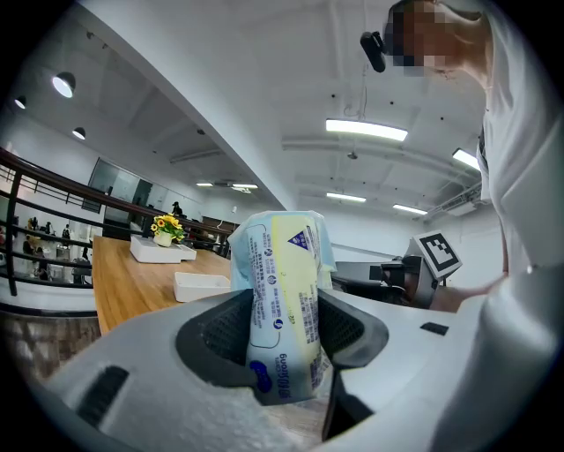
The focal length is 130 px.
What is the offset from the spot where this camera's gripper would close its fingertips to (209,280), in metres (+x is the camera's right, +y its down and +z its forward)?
(-0.321, 0.185, 0.407)

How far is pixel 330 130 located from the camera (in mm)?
1673

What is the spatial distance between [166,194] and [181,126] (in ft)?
12.292

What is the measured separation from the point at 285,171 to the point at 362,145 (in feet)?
7.043

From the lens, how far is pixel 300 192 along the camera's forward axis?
537.6 cm

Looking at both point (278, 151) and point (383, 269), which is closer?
point (383, 269)

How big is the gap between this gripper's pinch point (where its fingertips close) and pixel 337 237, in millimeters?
5391

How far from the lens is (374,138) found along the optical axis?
2165 mm

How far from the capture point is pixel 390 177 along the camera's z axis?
119.47 inches

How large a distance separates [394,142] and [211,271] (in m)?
3.751

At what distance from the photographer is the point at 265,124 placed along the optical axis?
2.288 meters

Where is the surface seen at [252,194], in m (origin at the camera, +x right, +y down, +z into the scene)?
(-1.299, -1.402, 5.864)

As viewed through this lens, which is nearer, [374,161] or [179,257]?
[179,257]

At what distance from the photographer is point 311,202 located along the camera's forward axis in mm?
5495

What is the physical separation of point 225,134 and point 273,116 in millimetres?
1595

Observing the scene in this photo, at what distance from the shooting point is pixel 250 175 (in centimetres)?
244.2

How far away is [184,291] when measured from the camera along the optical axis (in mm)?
351

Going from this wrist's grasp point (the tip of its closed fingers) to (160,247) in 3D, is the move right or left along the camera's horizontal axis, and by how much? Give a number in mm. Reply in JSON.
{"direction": "left", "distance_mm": 648}

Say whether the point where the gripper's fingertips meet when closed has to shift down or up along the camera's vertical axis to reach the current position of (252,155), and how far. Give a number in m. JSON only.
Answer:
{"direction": "up", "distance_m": 1.296}

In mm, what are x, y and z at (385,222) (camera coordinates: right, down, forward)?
(4138, -108, 4499)

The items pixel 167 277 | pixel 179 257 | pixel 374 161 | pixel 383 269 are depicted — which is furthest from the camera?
pixel 374 161

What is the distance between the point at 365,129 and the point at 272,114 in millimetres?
1932

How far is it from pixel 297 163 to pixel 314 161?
1.759 ft

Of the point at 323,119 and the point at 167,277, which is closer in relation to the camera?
the point at 167,277

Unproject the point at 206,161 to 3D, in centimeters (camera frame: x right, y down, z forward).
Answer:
(-297.1, -254.0, 461.8)

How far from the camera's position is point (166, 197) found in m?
5.271

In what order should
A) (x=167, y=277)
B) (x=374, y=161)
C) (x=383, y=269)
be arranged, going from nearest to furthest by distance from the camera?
(x=383, y=269), (x=167, y=277), (x=374, y=161)
